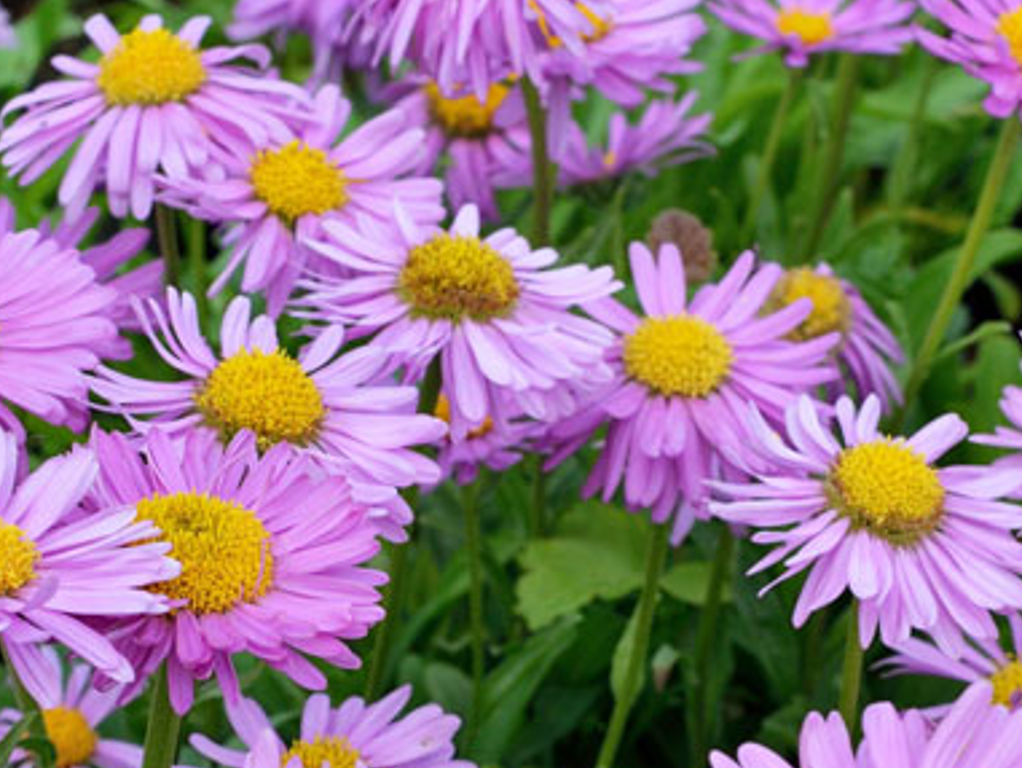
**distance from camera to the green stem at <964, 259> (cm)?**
Approx. 38.2 centimetres

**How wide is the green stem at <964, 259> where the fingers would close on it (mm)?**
Approx. 2 millimetres

